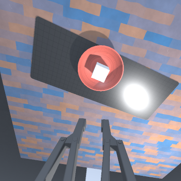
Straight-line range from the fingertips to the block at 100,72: 18 cm.
